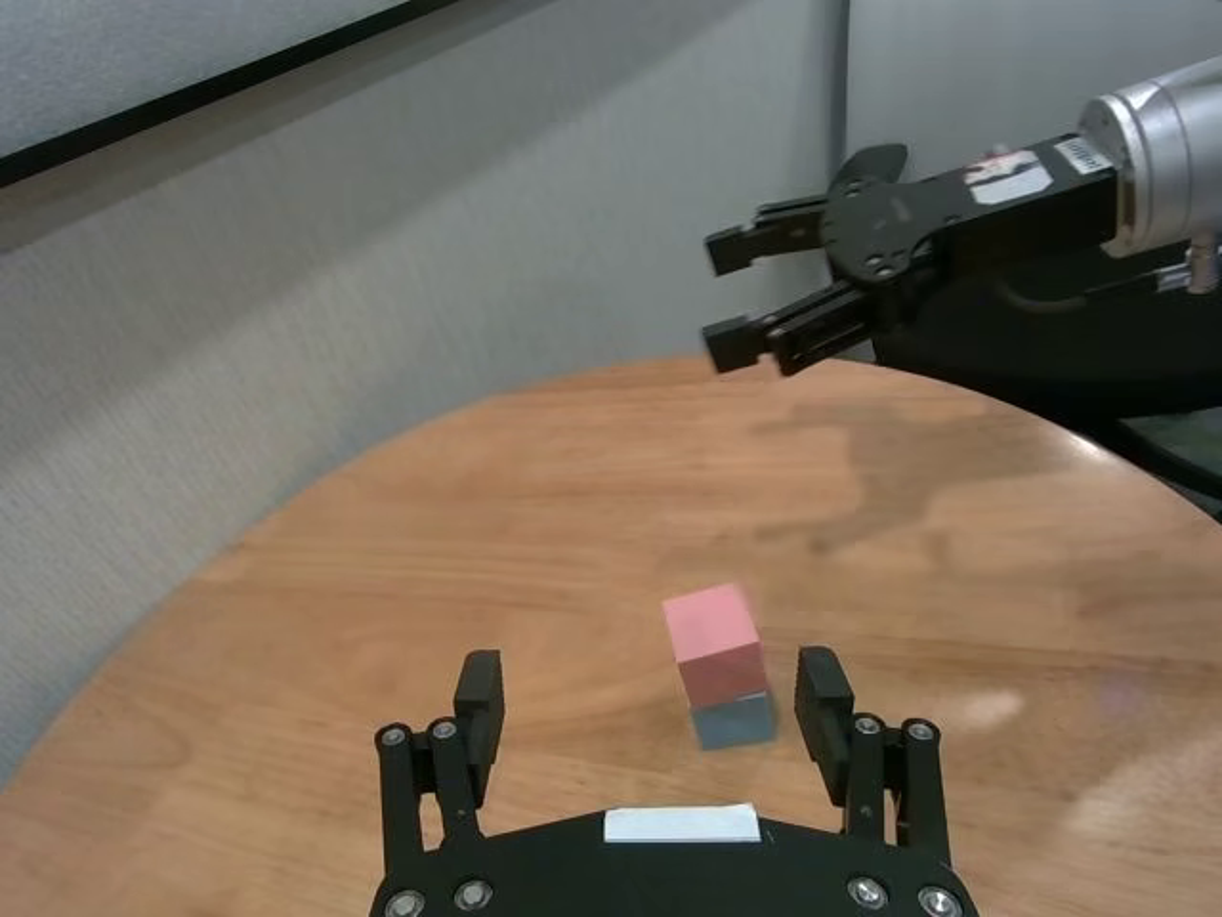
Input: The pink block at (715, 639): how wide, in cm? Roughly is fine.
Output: 3 cm
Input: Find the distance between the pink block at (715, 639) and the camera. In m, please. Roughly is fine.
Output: 0.27 m
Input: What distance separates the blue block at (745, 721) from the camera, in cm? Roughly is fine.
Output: 29 cm
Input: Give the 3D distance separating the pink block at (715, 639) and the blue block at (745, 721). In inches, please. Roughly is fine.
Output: 2 in
